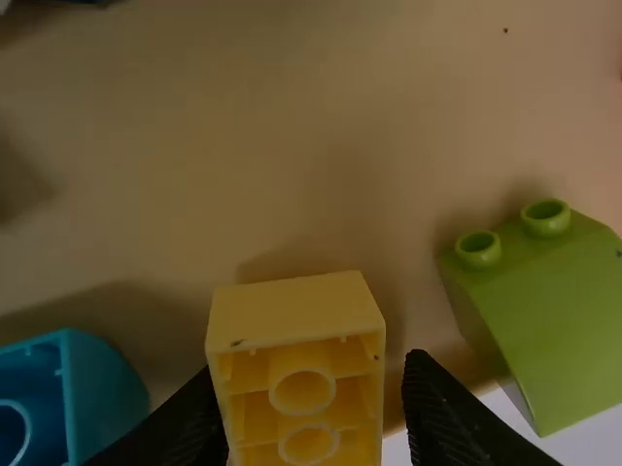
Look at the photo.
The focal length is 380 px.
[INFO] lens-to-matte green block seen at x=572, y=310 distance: 7.1 cm
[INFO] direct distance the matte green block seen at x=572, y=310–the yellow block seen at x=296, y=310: 5.3 cm
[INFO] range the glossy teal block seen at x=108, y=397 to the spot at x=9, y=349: 1.9 cm
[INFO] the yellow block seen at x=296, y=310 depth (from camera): 7.3 cm
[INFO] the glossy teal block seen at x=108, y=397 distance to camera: 7.3 cm
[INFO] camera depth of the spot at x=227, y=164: 7.5 cm
